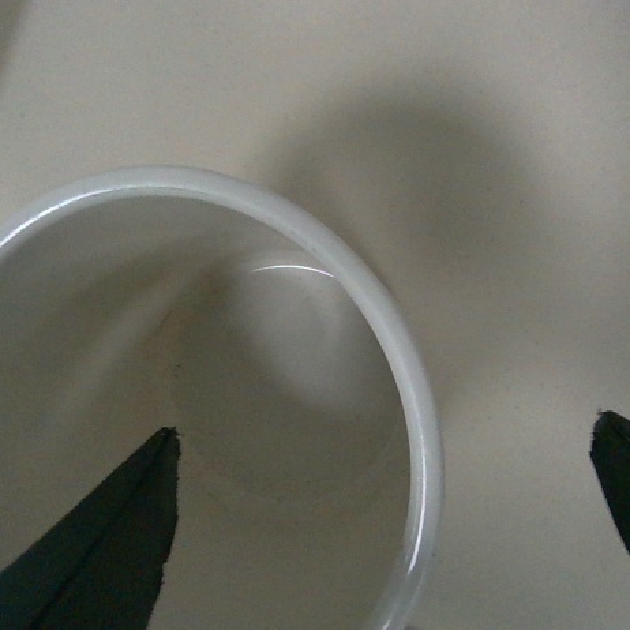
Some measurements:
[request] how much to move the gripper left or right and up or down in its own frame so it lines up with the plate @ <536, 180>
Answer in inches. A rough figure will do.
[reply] It's 2 in right and 1 in up in the gripper's frame.
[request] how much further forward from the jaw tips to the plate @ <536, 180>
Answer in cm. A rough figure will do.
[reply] Around 8 cm to go.
